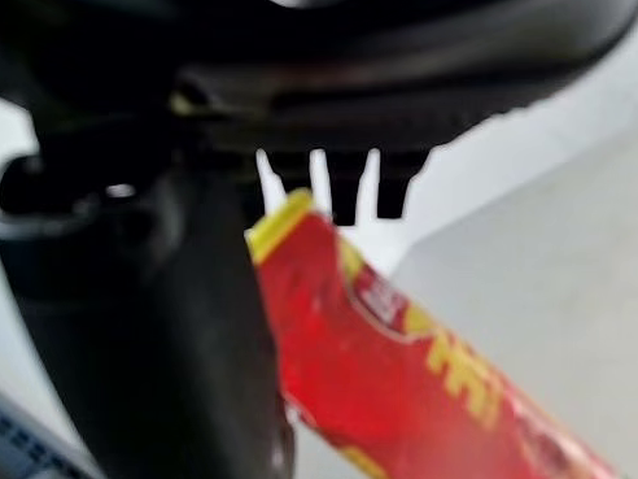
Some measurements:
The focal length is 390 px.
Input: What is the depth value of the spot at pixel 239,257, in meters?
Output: 0.074 m
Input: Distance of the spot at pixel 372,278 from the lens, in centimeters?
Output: 12.8 cm
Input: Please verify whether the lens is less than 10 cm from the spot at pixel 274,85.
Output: yes
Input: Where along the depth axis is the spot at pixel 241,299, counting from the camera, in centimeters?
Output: 7.6 cm
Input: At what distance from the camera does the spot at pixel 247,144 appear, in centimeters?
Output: 7.1 cm
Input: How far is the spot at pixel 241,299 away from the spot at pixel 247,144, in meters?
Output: 0.029 m
